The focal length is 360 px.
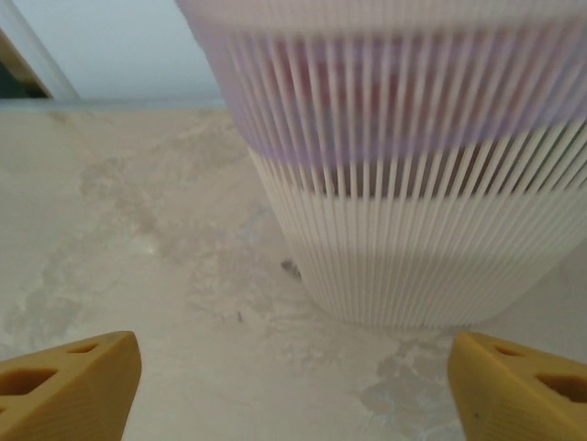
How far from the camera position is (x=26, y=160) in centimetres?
56.3

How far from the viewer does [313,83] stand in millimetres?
119

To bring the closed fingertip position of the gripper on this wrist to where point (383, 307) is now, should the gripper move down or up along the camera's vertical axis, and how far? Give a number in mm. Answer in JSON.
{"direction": "down", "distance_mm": 39}

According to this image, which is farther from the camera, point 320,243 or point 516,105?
point 320,243

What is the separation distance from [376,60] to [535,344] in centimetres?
30.5

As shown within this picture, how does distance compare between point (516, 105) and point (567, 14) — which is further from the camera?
point (516, 105)

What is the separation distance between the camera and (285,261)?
0.386 meters

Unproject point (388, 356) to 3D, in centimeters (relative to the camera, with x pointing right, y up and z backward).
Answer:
(8.4, -12.0, -31.3)

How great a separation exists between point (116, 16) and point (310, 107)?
616mm

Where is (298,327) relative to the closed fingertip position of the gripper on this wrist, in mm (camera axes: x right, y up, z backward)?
(6, -69, -246)

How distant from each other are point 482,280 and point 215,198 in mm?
317

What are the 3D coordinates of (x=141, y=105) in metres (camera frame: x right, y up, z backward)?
(-0.254, 0.191, -0.609)

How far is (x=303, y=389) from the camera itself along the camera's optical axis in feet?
1.008

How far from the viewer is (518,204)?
0.538ft

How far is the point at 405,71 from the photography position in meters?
0.109

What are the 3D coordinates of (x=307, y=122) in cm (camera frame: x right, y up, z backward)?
(0.6, 3.6, -13.7)

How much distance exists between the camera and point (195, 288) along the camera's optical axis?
38.2 cm

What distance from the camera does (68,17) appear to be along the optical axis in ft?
1.996

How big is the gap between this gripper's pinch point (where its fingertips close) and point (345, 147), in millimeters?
83

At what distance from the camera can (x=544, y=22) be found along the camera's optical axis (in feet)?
0.307

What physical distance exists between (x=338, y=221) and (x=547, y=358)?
12.7 centimetres

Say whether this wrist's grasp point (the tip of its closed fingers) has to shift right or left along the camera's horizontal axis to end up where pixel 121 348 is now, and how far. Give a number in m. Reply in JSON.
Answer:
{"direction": "left", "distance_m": 0.042}

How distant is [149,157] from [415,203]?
0.448 meters

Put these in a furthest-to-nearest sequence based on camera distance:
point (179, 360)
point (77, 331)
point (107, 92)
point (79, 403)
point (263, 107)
point (107, 92) > point (77, 331) > point (179, 360) > point (263, 107) > point (79, 403)

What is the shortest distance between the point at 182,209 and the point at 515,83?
0.399m

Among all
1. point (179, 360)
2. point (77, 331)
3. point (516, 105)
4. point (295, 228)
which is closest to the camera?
point (516, 105)

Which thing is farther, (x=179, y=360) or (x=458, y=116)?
(x=179, y=360)
